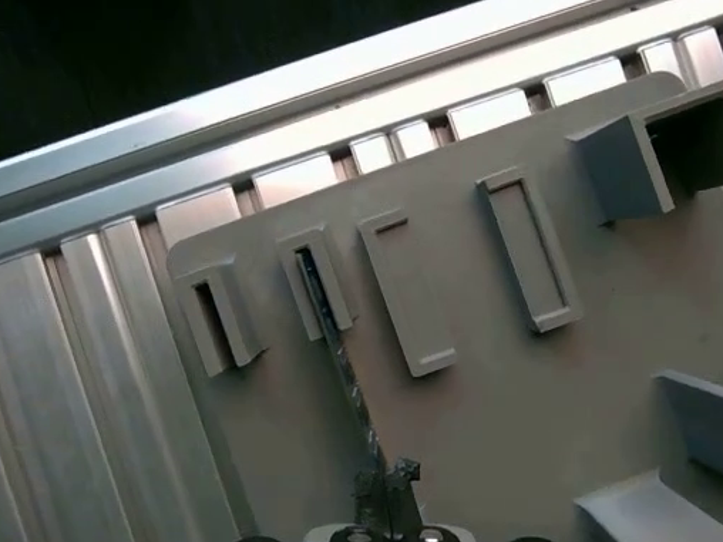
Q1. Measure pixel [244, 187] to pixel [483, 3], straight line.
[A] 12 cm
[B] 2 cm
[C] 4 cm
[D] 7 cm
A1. [A] 12 cm

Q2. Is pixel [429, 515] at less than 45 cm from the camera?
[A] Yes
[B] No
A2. [A] Yes

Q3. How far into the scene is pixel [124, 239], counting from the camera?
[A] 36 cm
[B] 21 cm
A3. [B] 21 cm

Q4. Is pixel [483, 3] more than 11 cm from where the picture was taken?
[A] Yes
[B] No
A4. [A] Yes

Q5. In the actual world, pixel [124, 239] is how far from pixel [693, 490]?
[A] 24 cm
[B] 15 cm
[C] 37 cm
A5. [A] 24 cm

